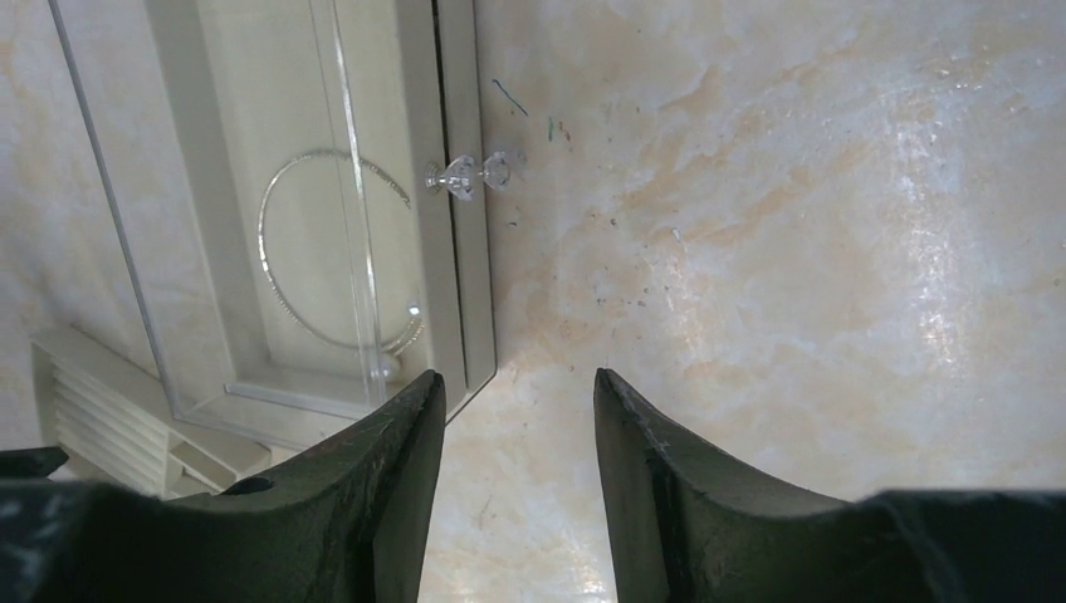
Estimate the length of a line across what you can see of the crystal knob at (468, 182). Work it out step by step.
Actual span ≈ 1.8 cm
Edges: (465, 155), (471, 199)
Span in pixels = √((471 - 465)² + (199 - 155)²) = 44 px
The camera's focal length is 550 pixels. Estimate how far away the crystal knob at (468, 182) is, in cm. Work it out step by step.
Distance = focal length · actual span / span in pixels = 550 · 1.8 / 44 = 22.5 cm
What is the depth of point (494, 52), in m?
0.260
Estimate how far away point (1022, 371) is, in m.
0.222
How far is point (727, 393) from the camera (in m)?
0.272
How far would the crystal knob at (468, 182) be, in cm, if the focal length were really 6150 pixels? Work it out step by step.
Distance = focal length · actual span / span in pixels = 6150 · 1.8 / 44 = 251.6 cm
